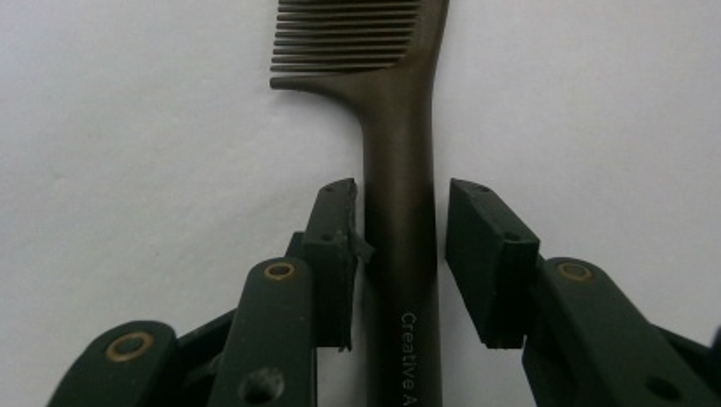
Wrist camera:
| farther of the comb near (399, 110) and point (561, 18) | Point (561, 18). |
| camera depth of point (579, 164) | 12 cm. |
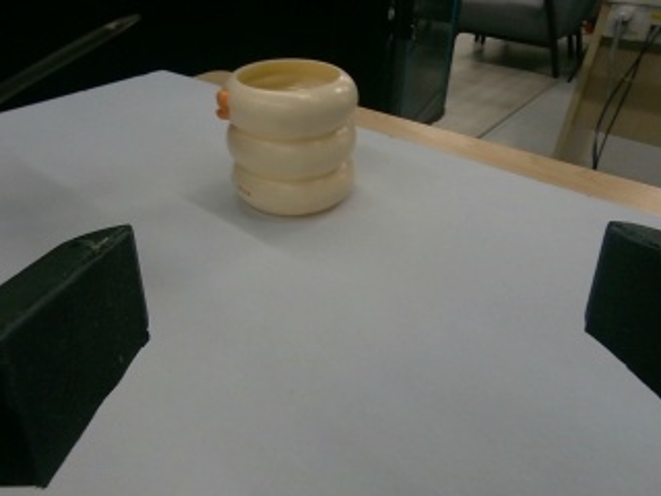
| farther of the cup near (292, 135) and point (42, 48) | Point (42, 48). |
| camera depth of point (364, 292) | 29 cm. |
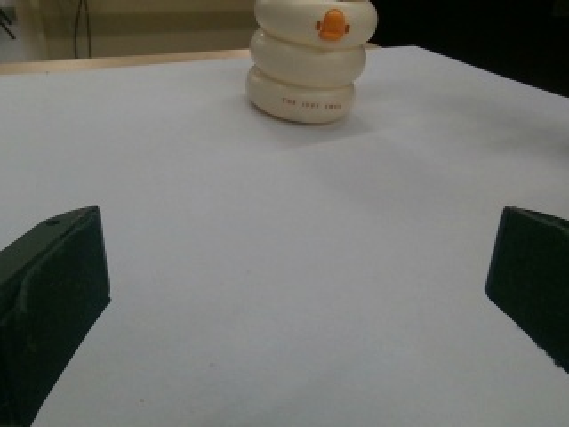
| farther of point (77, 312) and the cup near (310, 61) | The cup near (310, 61). |
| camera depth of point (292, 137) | 32 cm. |
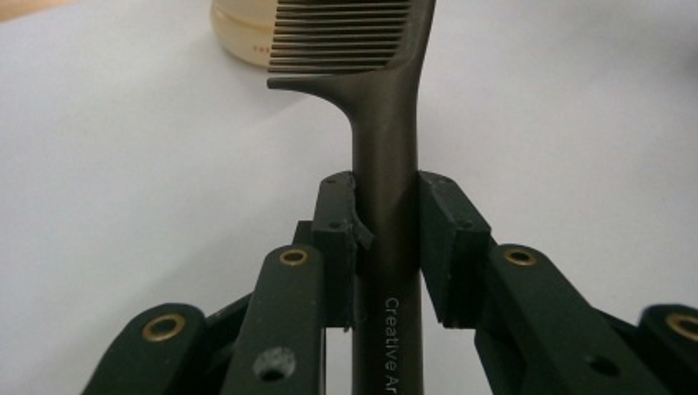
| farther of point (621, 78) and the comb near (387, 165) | Point (621, 78). |
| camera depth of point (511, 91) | 28 cm. |
